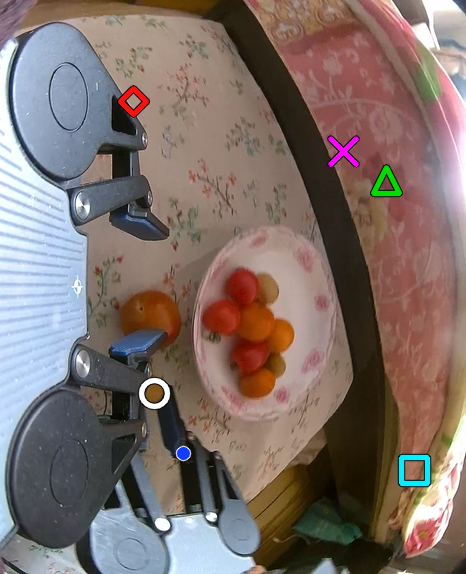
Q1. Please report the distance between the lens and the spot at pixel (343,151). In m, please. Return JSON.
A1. {"value_m": 0.250}

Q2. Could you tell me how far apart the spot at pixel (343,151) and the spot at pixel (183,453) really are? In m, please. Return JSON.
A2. {"value_m": 0.322}

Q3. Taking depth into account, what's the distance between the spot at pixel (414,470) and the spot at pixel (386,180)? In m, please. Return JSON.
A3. {"value_m": 0.583}

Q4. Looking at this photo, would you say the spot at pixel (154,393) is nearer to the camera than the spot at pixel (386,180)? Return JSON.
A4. {"value": true}

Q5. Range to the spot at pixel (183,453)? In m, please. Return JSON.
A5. {"value_m": 0.156}

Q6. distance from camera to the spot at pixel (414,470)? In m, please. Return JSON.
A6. {"value_m": 0.364}

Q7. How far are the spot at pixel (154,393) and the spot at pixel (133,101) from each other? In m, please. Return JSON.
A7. {"value_m": 0.241}

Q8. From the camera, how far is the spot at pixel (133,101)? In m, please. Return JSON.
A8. {"value_m": 0.185}

